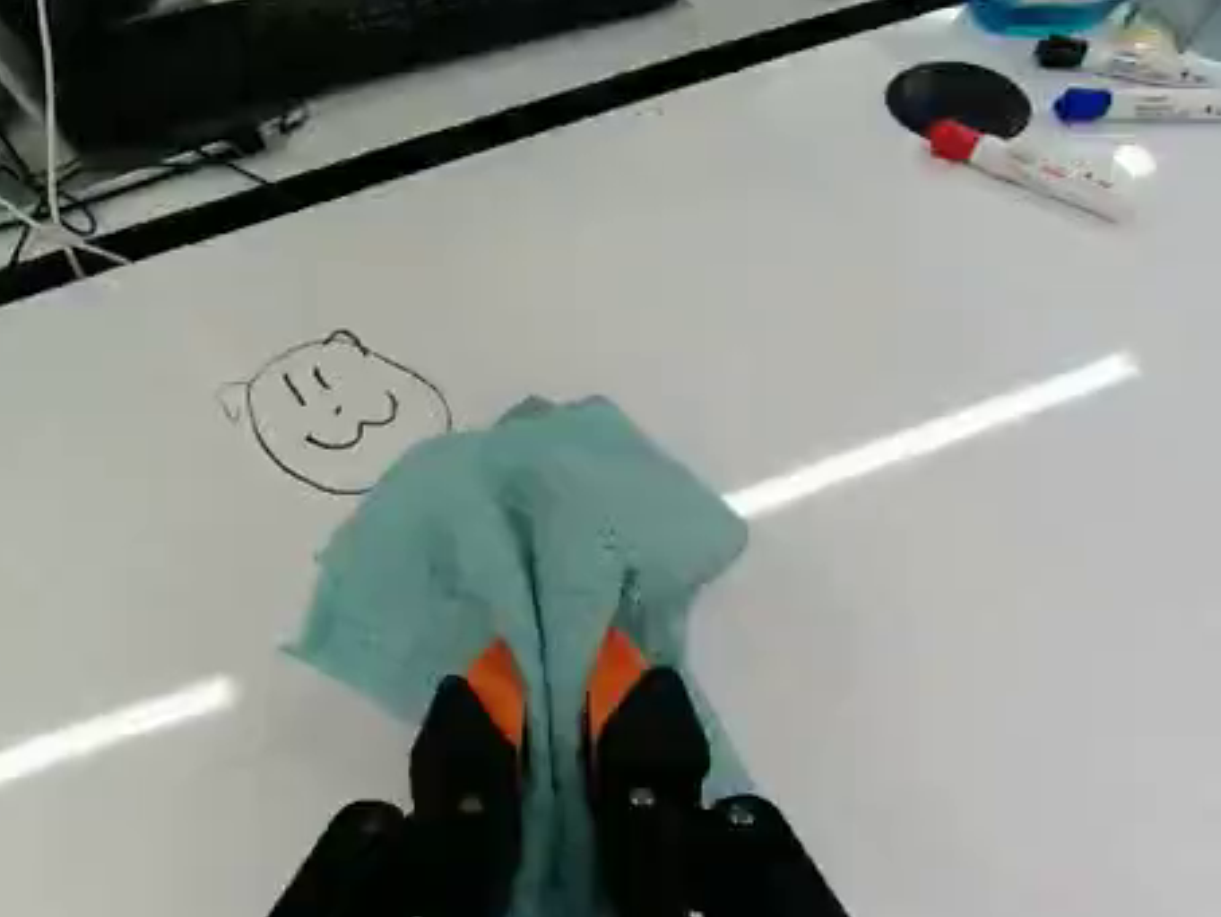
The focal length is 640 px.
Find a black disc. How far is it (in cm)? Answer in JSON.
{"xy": [937, 90], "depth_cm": 41.8}
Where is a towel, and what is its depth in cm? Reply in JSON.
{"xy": [541, 531], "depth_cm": 16.7}
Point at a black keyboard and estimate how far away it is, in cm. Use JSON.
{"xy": [170, 82], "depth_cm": 41.6}
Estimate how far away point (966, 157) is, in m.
0.38
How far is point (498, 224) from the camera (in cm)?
39.3
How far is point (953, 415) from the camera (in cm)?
31.4
